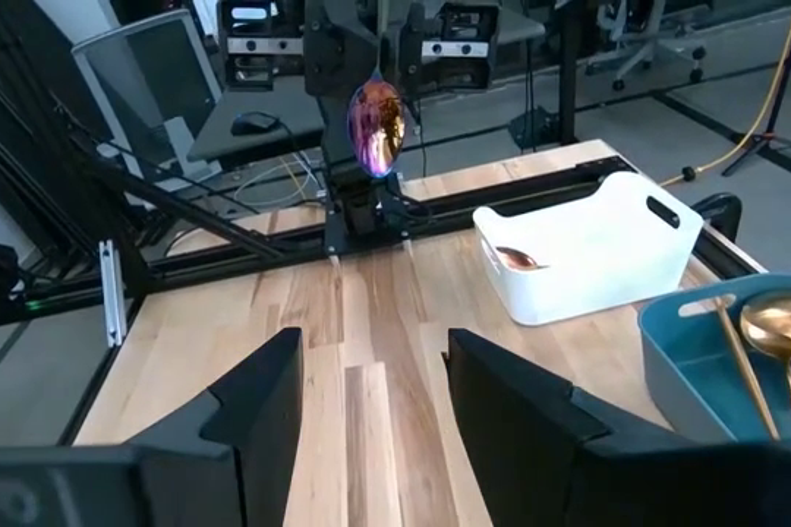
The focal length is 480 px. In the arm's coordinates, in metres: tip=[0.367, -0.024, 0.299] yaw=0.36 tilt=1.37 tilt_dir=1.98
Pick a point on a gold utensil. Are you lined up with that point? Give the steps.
Gold utensil: at (768, 315)
Where the gripper would land if it went straight down: below the picture
Gap right in the picture ≈ 0.284 m
Gap up in the picture ≈ 0.213 m
Picture right, in the arm's axes = (cos(yaw), sin(yaw)) = (cos(0.36), sin(0.36)) = (0.936, 0.352)
Picture up, in the arm's axes = (-sin(yaw), cos(yaw)) = (-0.352, 0.936)
Move = gap right * picture right + gap up * picture up = 0.284 * (0.936, 0.352) + 0.213 * (-0.352, 0.936) = (0.191, 0.299) m
Goal = tip + move = (0.367, -0.024) + (0.191, 0.299) = (0.558, 0.275) m
Length of the move = sqrt(0.191^2 + 0.299^2) = 0.355 m
Lined up (within 0.02 m)? 0.355 >= 0.02, so no
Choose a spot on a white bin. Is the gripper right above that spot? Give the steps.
White bin: at (614, 253)
Where the gripper would land if it went straight down: below the picture
Gap right in the picture ≈ 0.213 m
Gap up in the picture ≈ 0.310 m
Picture right, in the arm's axes = (cos(yaw), sin(yaw)) = (cos(0.36), sin(0.36)) = (0.936, 0.352)
Picture up, in the arm's axes = (-sin(yaw), cos(yaw)) = (-0.352, 0.936)
Move = gap right * picture right + gap up * picture up = 0.213 * (0.936, 0.352) + 0.310 * (-0.352, 0.936) = (0.090, 0.365) m
Goal = tip + move = (0.367, -0.024) + (0.090, 0.365) = (0.457, 0.341) m
Length of the move = sqrt(0.090^2 + 0.365^2) = 0.376 m
Lined up (within 0.02 m)? 0.376 >= 0.02, so no
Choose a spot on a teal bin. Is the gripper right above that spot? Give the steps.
Teal bin: at (686, 388)
Where the gripper would land if it went straight down: below the picture
Gap right in the picture ≈ 0.187 m
Gap up in the picture ≈ 0.151 m
Picture right, in the arm's axes = (cos(yaw), sin(yaw)) = (cos(0.36), sin(0.36)) = (0.936, 0.352)
Picture up, in the arm's axes = (-sin(yaw), cos(yaw)) = (-0.352, 0.936)
Move = gap right * picture right + gap up * picture up = 0.187 * (0.936, 0.352) + 0.151 * (-0.352, 0.936) = (0.122, 0.207) m
Goal = tip + move = (0.367, -0.024) + (0.122, 0.207) = (0.489, 0.183) m
Length of the move = sqrt(0.122^2 + 0.207^2) = 0.240 m
Lined up (within 0.02 m)? 0.240 >= 0.02, so no
